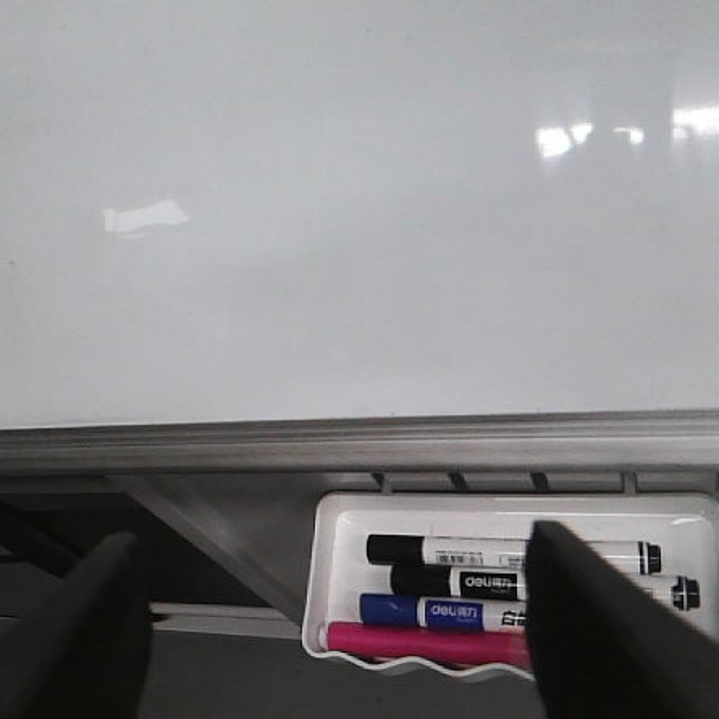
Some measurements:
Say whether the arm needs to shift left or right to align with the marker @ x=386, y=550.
right

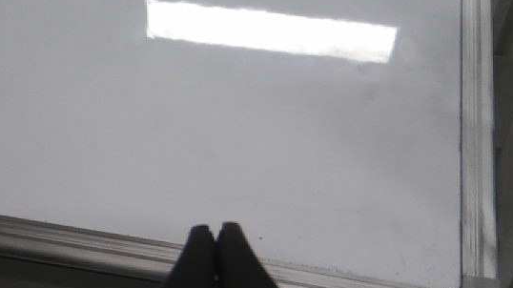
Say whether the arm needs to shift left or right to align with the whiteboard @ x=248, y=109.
right

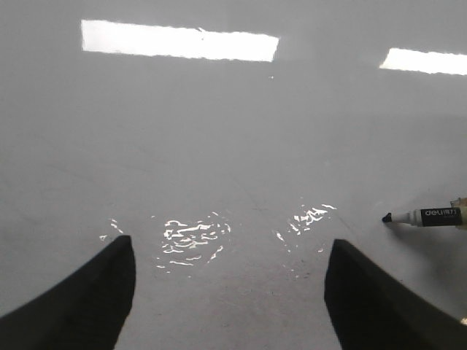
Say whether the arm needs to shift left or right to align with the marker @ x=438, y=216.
right

